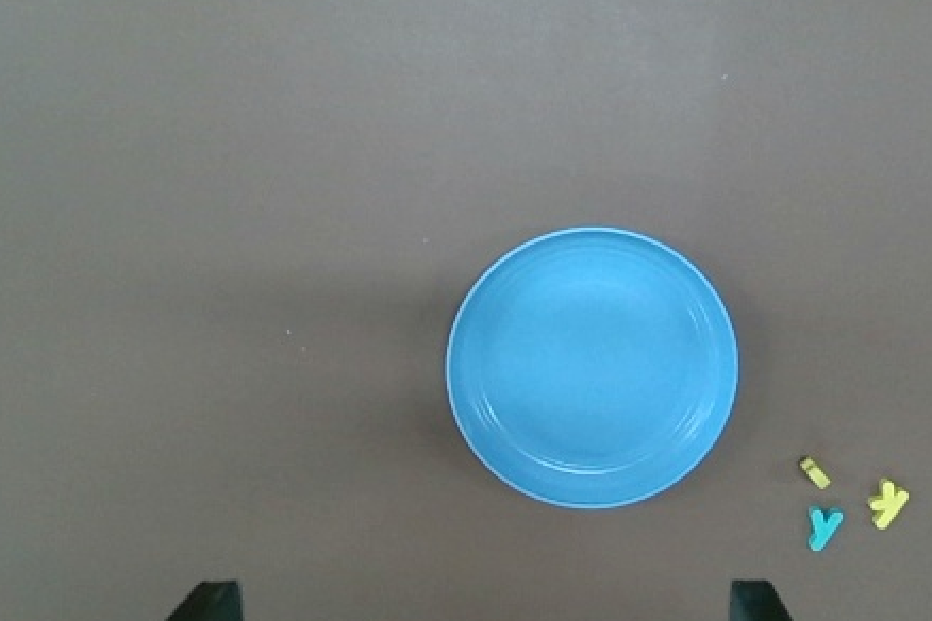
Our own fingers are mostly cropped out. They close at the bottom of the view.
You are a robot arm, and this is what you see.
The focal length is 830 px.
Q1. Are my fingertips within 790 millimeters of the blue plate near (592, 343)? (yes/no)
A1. yes

